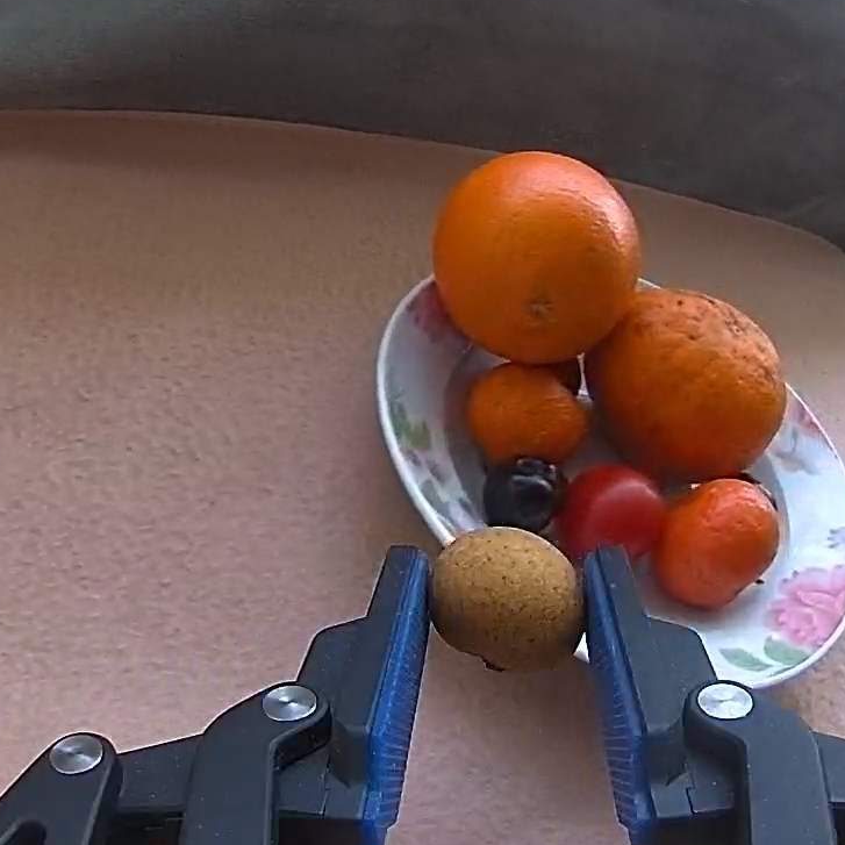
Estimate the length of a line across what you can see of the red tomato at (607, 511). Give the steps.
Real span ≈ 3.2 cm
Opposite edges: (558, 512), (666, 510)
Span in the image = √((666 - 558)² + (512 - 510)²) = 108 px
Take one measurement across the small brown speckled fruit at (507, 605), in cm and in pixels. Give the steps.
Real span ≈ 2.4 cm
Opposite edges: (507, 528), (507, 670)
Span in the image = 670 - 528 = 142 px
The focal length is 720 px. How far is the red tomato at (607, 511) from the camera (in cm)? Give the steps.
Distance = focal length × real span / span in the image = 720 × 3.2 / 108 = 21.3 cm
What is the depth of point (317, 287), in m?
0.254
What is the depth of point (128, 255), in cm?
22.7
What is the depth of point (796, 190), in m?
0.443
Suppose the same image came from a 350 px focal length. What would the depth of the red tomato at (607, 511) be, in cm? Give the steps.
Distance = focal length × real span / span in the image = 350 × 3.2 / 108 = 10.4 cm
